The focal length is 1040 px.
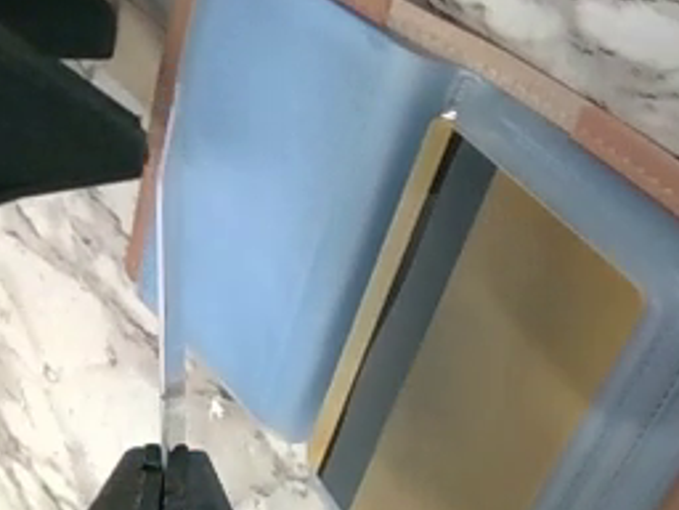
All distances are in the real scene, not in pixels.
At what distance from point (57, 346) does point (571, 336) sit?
21.6 cm

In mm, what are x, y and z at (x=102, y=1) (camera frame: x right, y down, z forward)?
(-62, -65, 268)

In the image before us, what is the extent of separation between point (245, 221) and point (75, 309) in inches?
4.44

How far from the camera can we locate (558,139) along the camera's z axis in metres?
0.178

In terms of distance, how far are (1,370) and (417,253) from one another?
235mm

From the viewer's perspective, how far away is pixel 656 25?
169 mm

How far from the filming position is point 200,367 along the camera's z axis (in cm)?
27.6

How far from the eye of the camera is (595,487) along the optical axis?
6.59 inches

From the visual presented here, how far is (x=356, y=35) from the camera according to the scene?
20.0 cm

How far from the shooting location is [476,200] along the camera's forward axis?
0.584ft

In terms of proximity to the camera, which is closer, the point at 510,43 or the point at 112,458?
the point at 510,43

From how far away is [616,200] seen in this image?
0.164 metres

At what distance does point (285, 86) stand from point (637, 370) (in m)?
0.095

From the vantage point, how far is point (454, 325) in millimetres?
185

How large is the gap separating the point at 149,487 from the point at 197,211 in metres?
0.131

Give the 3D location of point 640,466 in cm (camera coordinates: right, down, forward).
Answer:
(4.6, 3.3, 16.3)

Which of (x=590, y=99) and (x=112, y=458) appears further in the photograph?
(x=112, y=458)

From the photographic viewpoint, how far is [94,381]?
322 millimetres

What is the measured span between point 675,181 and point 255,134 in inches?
3.61

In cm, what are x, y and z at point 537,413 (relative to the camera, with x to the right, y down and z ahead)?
(3.2, 2.6, 17.3)
